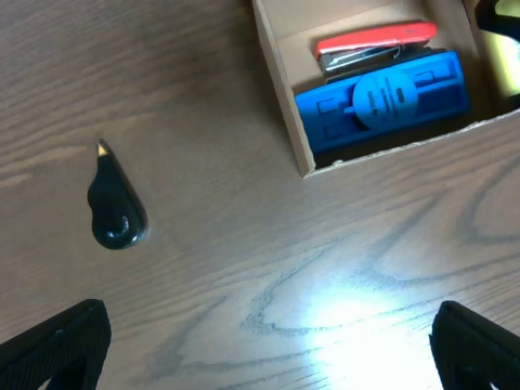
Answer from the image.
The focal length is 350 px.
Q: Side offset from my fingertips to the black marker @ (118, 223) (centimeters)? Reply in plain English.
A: Something like 13.1 cm left.
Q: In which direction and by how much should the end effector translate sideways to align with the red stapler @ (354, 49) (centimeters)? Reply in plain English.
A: My estimate is 7.6 cm right.
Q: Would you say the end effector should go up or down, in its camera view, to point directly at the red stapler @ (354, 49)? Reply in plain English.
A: Should be up.
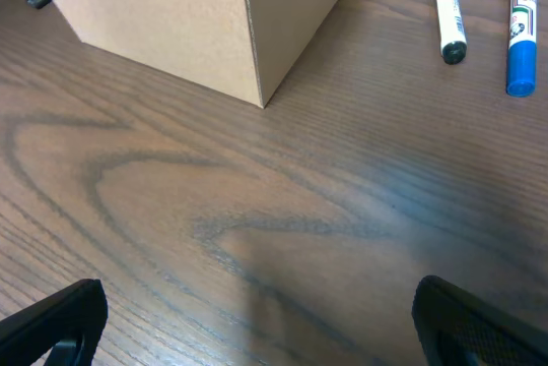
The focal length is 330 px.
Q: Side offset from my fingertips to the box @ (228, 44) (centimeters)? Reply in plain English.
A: Something like 1.7 cm left.
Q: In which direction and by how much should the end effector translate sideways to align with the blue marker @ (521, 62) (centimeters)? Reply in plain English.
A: My estimate is 17.6 cm right.
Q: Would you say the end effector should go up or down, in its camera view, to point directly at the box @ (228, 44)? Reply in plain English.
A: Should be up.
